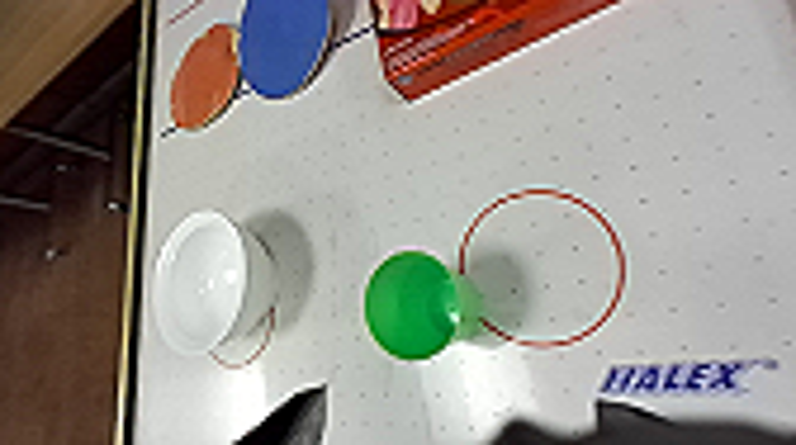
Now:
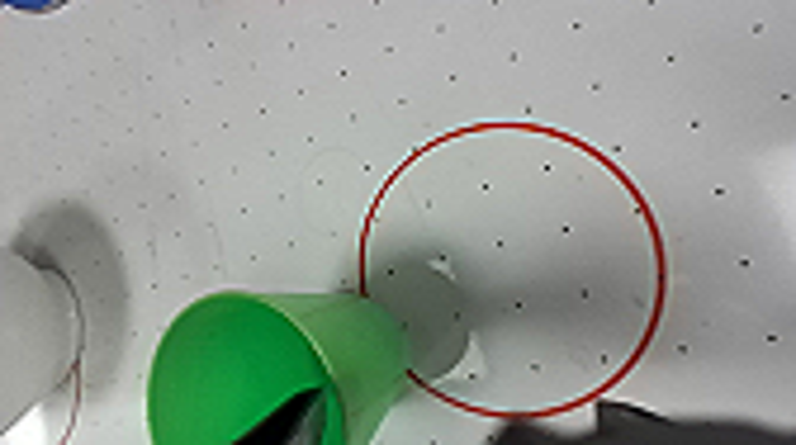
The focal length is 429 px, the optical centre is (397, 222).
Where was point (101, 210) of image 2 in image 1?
[301, 218]
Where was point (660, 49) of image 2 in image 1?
[629, 163]
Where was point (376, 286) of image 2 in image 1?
[468, 272]
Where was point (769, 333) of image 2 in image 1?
[674, 308]
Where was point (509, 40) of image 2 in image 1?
[553, 149]
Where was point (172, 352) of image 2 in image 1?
[375, 283]
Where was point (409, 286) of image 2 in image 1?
[487, 274]
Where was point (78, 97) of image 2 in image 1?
[294, 150]
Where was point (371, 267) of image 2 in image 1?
[468, 261]
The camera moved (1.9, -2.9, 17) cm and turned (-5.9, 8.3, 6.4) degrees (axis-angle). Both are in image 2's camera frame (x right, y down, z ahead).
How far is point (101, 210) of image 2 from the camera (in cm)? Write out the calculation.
Match in image 1: (301, 218)
Lens distortion: small
Without the rotation = (301, 218) rotated by (5.9, -8.3, -6.4) degrees = (230, 187)
Parallax in x = 230 - 101 = 129 px
Pixels from centre = 230 - 397 = -167 px
Depth = (focal length * move right - pixels from centre * move ahead) / parallax = (429 * 1.9 - (-167) * 17) / 129 = (815.1 - (-2839)) / 129 = 3654.1 / 129 = 28.3 cm
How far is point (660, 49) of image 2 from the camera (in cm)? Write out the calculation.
Match in image 1: (629, 163)
Lens distortion: small
Without the rotation = (629, 163) rotated by (5.9, -8.3, -6.4) degrees = (548, 101)
Parallax in x = 548 - 660 = -112 px
Pixels from centre = 548 - 397 = 151 px
Depth = (focal length * move right - pixels from centre * move ahead) / parallax = (429 * 1.9 - 151 * 17) / (-112) = (815.1 - 2567) / (-112) = -1751.9 / (-112) = 15.6 cm
